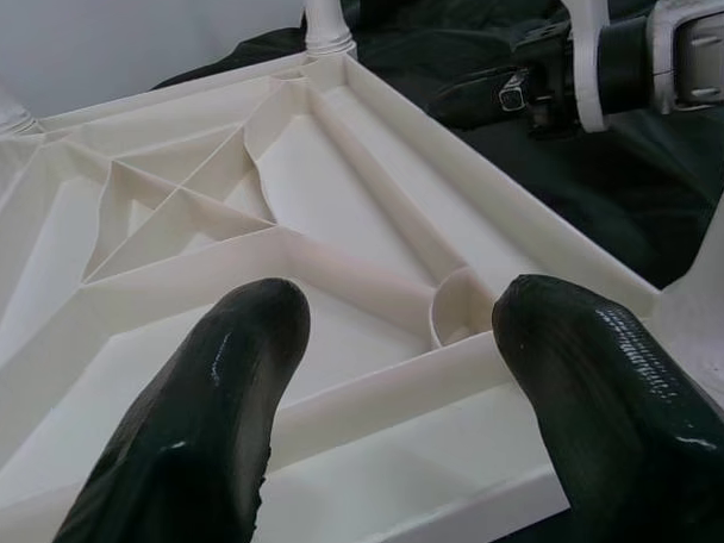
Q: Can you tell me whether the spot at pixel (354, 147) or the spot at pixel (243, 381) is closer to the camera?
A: spot at pixel (243, 381)
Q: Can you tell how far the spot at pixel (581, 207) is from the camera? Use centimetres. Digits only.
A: 30.8
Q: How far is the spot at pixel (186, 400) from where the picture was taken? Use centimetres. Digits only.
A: 6.0
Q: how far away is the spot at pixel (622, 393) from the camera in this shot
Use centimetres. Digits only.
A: 6.2
